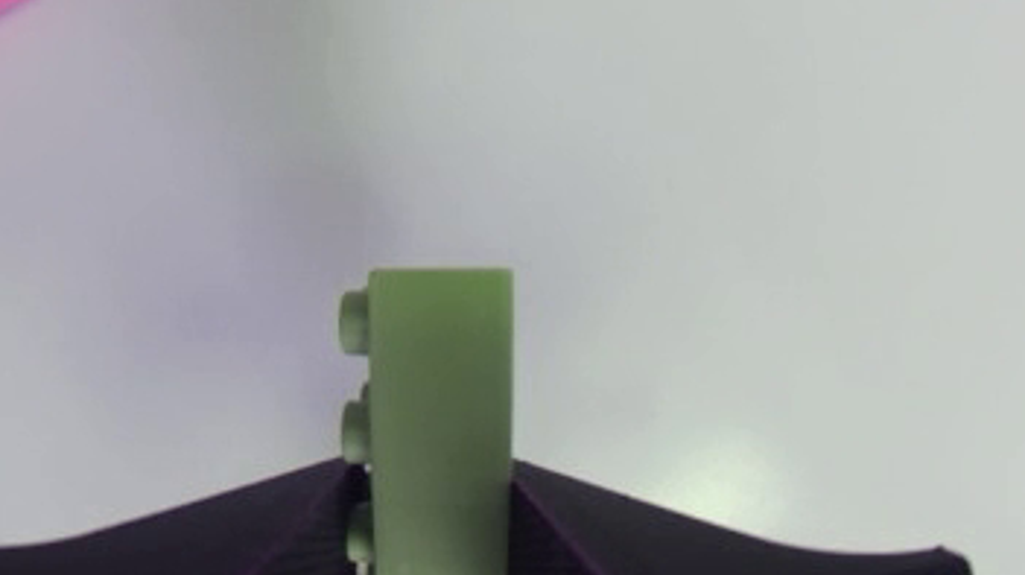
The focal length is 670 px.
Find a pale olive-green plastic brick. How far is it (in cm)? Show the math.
Location: (439, 465)
Endpoints: (369, 480), (509, 480)
Size in pixels = 509 - 369 = 140 px
Actual size ~ 2.2 cm
Depth = focal length * actual size / size in pixels = 670 * 2.2 / 140 = 10.5 cm
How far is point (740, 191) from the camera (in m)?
0.154
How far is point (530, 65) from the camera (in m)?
0.156
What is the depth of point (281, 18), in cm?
15.8
